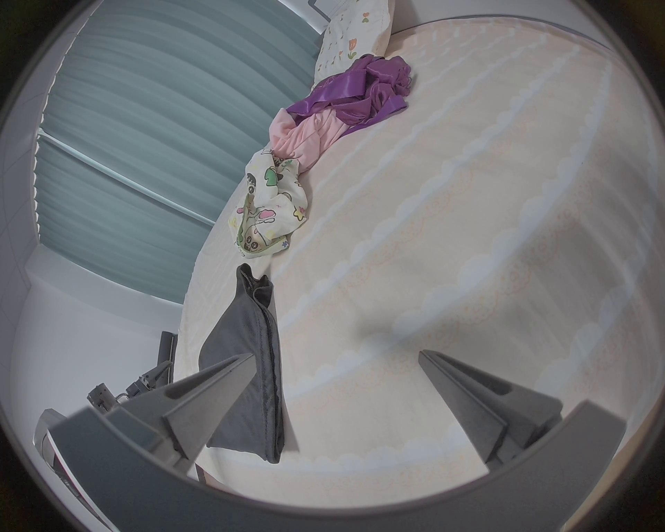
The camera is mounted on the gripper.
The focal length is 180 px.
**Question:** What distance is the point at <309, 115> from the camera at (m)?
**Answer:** 0.268 m.

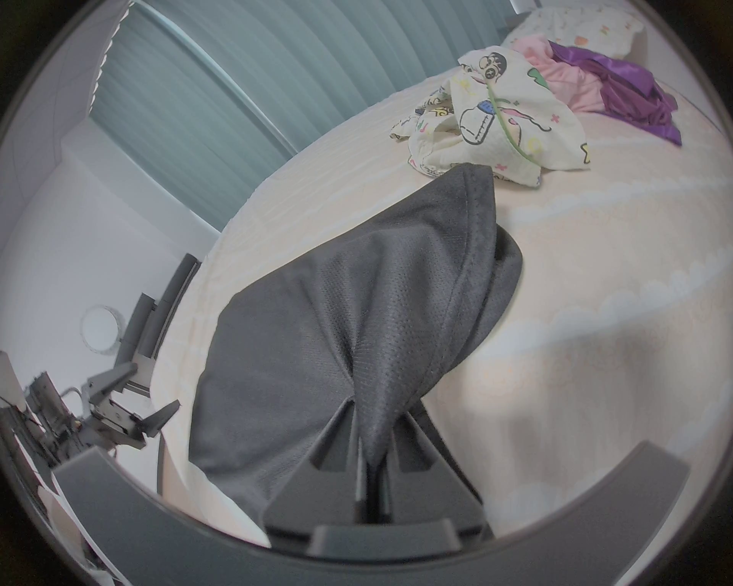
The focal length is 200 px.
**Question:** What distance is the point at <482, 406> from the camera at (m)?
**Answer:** 0.075 m.

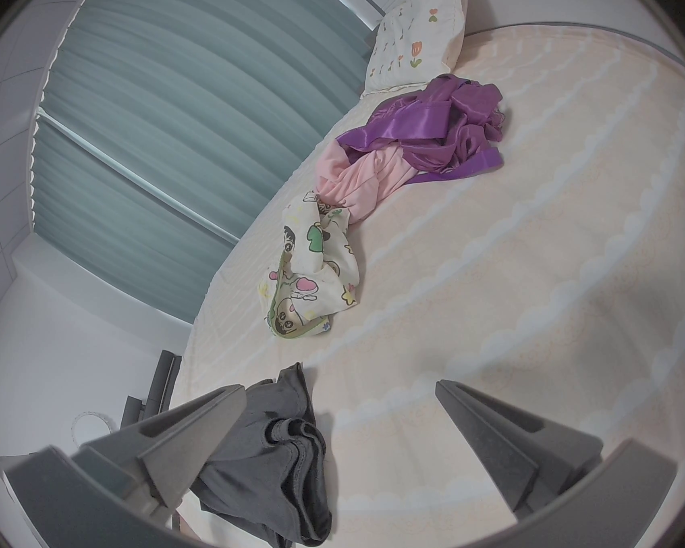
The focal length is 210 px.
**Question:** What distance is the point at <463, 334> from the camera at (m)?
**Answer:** 0.137 m.

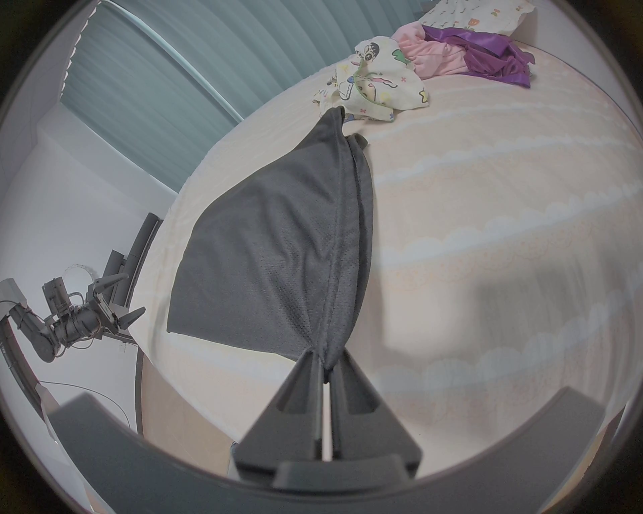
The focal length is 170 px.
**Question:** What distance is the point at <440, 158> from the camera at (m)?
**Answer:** 0.122 m.

